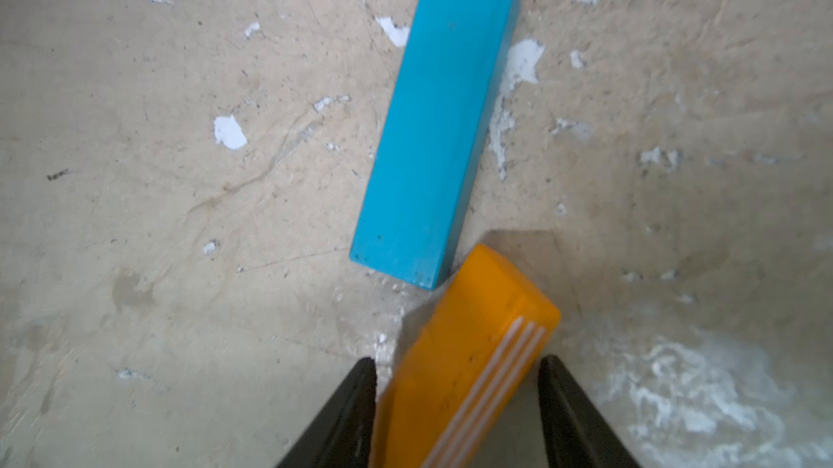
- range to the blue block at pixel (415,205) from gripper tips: 2 in
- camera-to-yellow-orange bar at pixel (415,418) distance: 3 in
